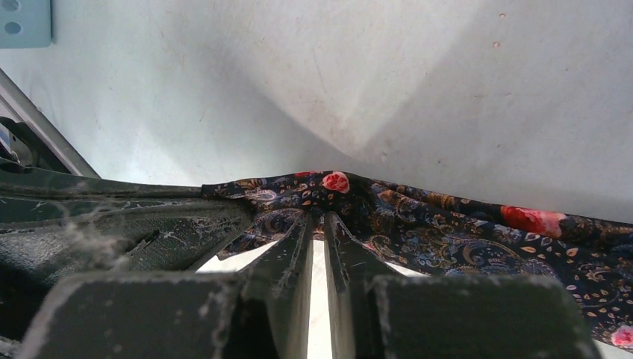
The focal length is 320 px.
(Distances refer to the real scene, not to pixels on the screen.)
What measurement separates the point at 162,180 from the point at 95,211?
0.385 feet

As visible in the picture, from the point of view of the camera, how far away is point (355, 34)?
0.403ft

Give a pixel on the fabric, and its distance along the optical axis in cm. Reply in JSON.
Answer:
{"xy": [418, 217], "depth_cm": 12.5}

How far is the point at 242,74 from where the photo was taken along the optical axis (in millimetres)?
156

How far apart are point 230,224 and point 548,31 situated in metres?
0.126

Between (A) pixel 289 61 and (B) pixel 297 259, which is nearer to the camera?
(B) pixel 297 259

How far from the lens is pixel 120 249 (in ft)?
0.371

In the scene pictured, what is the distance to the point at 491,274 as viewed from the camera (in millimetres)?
115

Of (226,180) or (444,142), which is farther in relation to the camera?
(226,180)

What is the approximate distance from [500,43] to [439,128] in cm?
3.3

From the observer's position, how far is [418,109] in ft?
0.393

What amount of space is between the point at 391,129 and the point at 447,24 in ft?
0.134

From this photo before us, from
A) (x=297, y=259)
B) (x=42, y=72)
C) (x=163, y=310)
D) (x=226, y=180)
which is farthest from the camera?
(x=42, y=72)

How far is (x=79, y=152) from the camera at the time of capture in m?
0.265

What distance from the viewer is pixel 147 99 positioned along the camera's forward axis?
0.651ft

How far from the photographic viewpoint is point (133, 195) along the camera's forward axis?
0.390 feet

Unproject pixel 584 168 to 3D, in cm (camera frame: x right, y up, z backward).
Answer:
(8.4, 0.4, -10.0)

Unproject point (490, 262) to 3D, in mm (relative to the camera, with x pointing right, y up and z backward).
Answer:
(61, -29, -114)
